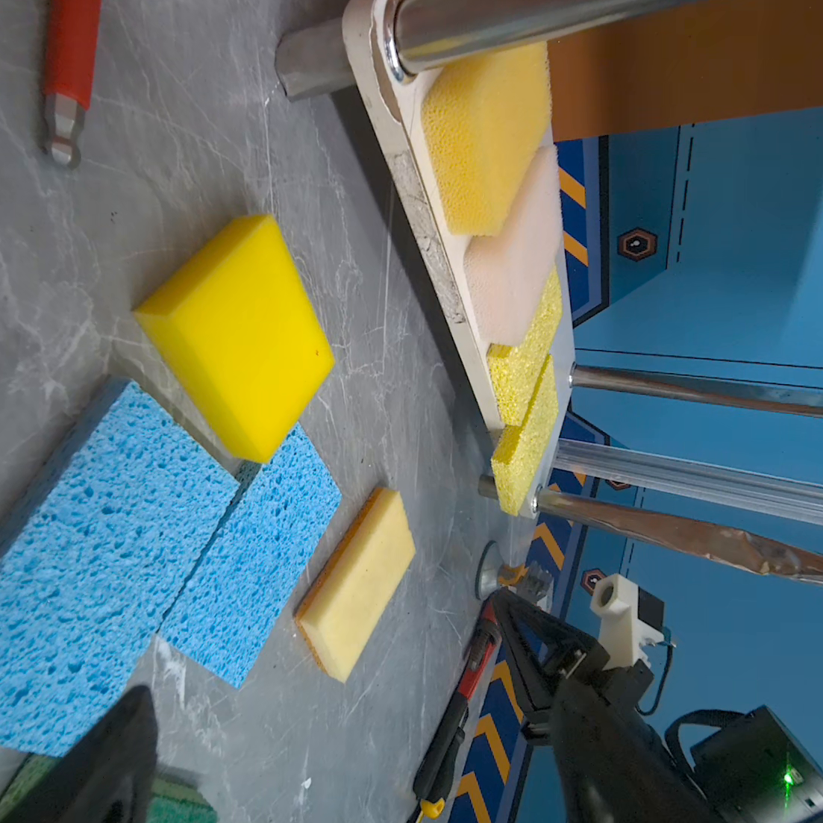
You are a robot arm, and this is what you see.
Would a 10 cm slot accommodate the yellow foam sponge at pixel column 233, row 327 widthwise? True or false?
True.
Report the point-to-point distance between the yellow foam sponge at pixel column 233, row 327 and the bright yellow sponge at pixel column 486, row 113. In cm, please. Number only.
15.2
